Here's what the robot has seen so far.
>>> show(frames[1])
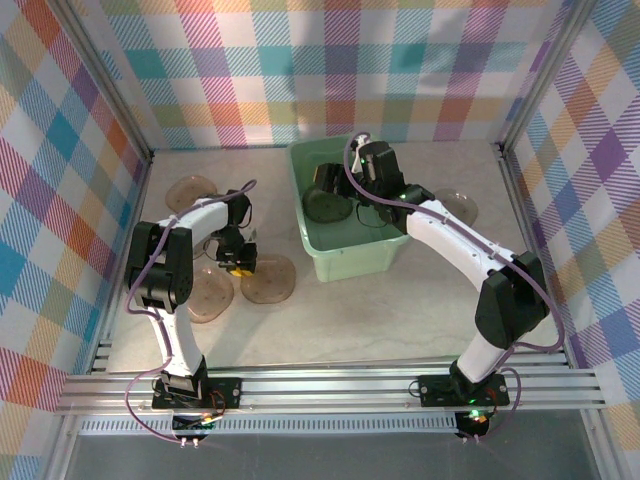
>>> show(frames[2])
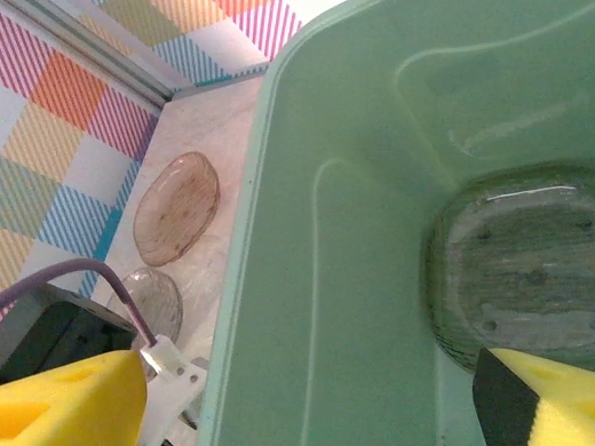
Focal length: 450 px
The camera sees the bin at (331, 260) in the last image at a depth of 10 in.
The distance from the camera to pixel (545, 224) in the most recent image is 12 in.
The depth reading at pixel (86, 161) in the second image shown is 27 in.
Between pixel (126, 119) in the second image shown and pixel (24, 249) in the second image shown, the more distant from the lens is pixel (126, 119) in the second image shown.
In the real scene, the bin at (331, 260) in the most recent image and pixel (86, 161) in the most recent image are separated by 22 in, point to point.
